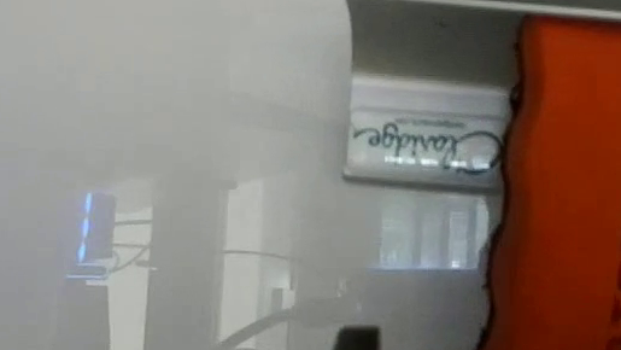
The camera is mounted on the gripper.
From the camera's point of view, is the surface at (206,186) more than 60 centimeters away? No.
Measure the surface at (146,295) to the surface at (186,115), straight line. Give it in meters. About 0.049 meters.
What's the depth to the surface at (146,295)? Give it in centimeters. About 24.2 centimeters.
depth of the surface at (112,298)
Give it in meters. About 0.243 meters.
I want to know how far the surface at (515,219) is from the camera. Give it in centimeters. About 17.7 centimeters.
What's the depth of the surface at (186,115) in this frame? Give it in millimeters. About 247 millimeters.
